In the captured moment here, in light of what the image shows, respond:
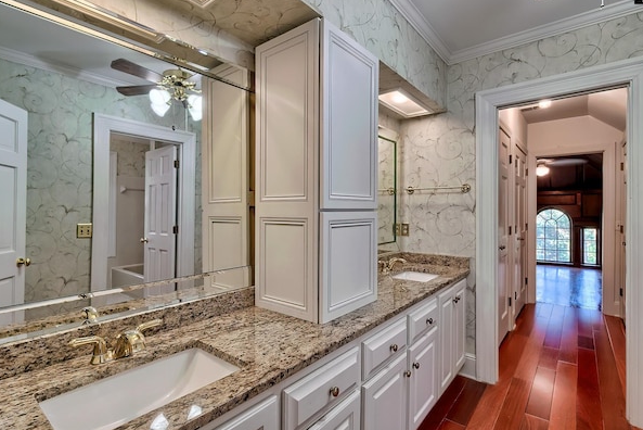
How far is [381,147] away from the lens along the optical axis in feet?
8.56

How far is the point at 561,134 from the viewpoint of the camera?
4.27m

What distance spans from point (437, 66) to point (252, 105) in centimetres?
158

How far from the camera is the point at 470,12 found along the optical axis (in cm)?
201

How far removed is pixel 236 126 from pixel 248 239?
0.56 metres

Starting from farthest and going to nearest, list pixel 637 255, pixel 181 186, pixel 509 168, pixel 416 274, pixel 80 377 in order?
pixel 509 168 > pixel 416 274 > pixel 637 255 > pixel 181 186 > pixel 80 377

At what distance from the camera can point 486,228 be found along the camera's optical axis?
2.40 m

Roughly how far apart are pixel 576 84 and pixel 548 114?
2.36 m

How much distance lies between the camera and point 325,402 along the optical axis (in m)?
1.08

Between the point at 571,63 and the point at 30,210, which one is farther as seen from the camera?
the point at 571,63

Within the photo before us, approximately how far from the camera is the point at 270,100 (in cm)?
147

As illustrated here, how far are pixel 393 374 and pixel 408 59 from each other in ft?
5.94

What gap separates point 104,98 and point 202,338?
936 mm

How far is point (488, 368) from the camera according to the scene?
7.88 ft

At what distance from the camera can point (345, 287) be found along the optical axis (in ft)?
4.76

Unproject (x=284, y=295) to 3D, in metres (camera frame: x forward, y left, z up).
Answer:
(1.43, 0.17, -0.36)

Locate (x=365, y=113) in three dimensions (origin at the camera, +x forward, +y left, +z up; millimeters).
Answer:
(1584, -218, 498)

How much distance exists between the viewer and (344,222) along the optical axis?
56.7 inches

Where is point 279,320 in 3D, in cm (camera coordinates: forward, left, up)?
(135, 18, -45)

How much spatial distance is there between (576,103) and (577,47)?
191 centimetres

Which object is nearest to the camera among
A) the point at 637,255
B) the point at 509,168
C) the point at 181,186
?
the point at 181,186

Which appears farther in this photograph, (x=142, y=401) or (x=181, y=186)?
(x=181, y=186)

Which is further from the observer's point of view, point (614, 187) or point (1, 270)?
point (614, 187)
